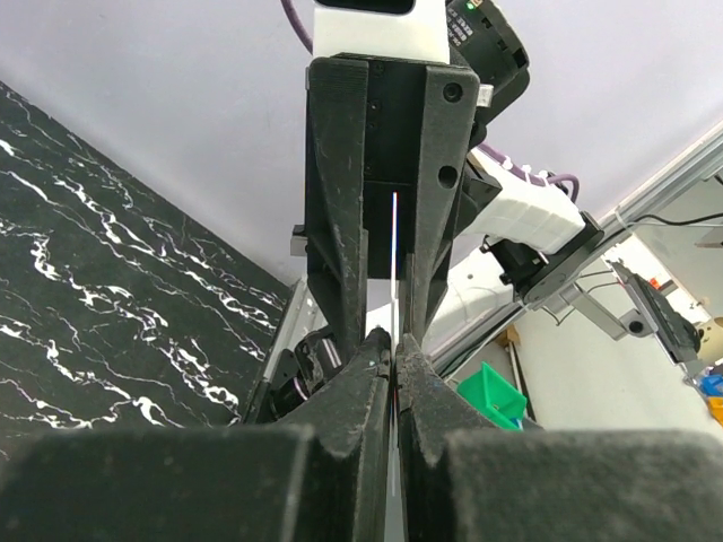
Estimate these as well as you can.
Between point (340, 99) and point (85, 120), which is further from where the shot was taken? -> point (85, 120)
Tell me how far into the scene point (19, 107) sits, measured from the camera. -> 685 millimeters
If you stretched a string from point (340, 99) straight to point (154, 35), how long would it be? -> 617 millimeters
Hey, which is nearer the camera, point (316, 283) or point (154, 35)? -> point (316, 283)
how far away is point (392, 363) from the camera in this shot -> 113 millimeters
